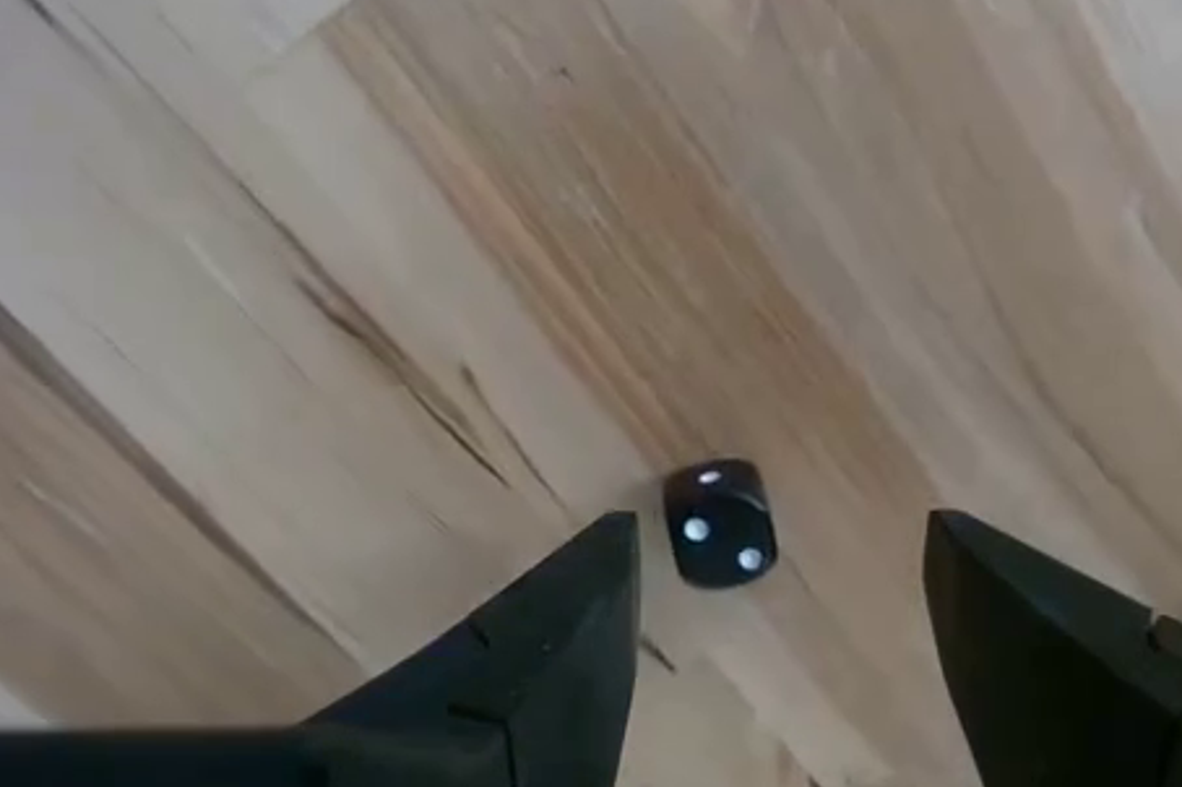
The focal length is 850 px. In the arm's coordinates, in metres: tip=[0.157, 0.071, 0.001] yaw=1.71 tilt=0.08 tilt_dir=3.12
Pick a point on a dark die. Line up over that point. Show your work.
Dark die: pixel (719, 525)
Where the gripper would land: (785, 485)
Offset right in the image ≈ -0.009 m
Offset up in the image ≈ -0.001 m
Image right, in the arm's axes = (cos(yaw), sin(yaw)) = (cos(1.71), sin(1.71)) = (-0.139, 0.990)
Image up, in the arm's axes = (-sin(yaw), cos(yaw)) = (-0.990, -0.139)
Move = offset right × image right + offset up × image up = -0.009 × (-0.139, 0.990) + (-0.001) × (-0.990, -0.139) = (0.002, -0.009) m
Goal = tip + move = (0.157, 0.071) + (0.002, -0.009) = (0.159, 0.062) m
Distance to move = √(0.002² + (-0.009)²) = 0.009 m
Already lined up (within 0.02 m)? 0.009 < 0.02, so yes
